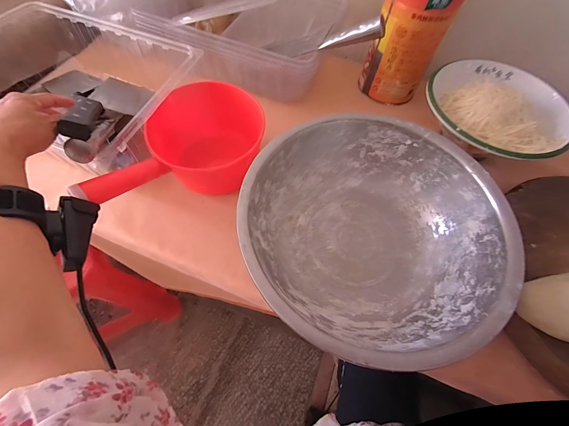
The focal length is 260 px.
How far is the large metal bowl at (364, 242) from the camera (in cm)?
37.3
